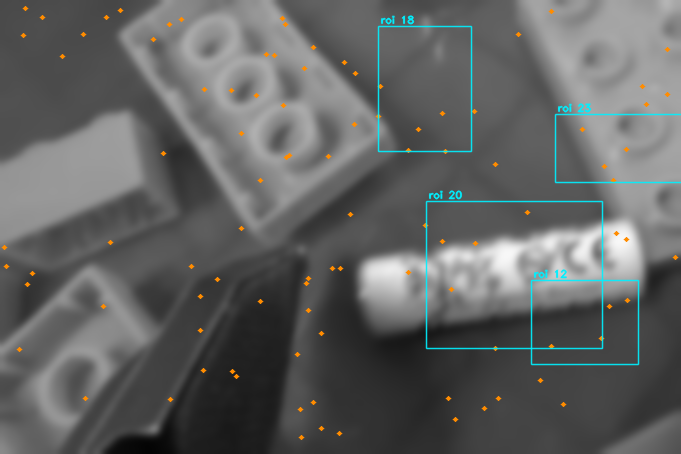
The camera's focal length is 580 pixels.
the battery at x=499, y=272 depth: 3.8 inches
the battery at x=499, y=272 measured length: 1.9 inches
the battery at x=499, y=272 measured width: 0.5 inches
